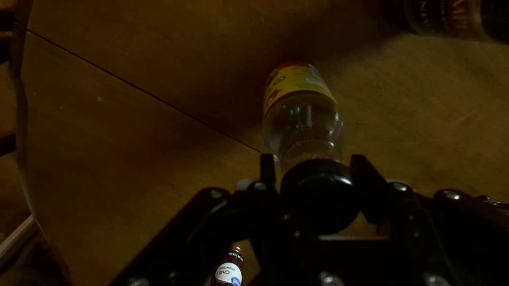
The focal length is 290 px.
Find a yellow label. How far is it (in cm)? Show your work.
Location: (296, 76)
Edges: (265, 89), (323, 79)
Apparent span = √((323 − 265)² + (89 − 79)²) = 59 px
Real span ≈ 5.2 cm
Distance from the camera = focal length × real span / apparent span = 290 × 5.2 / 59 = 25.6 cm
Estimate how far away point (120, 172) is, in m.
0.388
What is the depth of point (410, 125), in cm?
34.1
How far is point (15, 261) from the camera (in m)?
0.879
